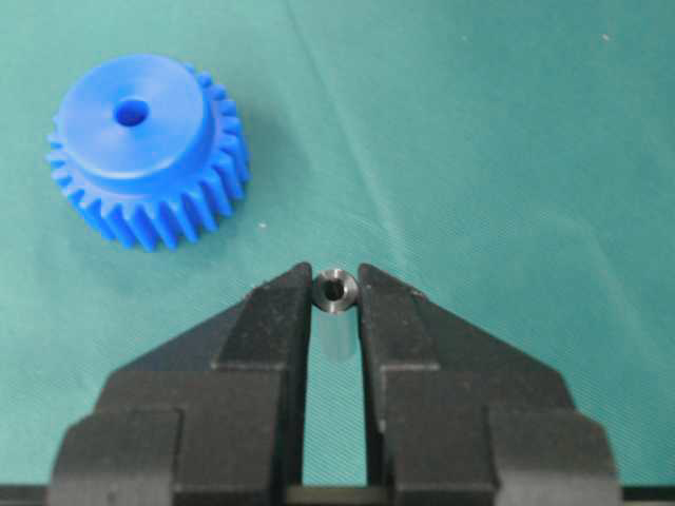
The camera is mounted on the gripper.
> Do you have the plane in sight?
Nope
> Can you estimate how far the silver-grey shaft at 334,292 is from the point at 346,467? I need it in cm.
~12.0 cm
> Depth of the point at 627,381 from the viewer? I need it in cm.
~26.2 cm
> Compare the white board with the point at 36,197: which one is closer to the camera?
I can't tell, because I don't see any white board.
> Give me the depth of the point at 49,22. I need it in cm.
~34.5 cm
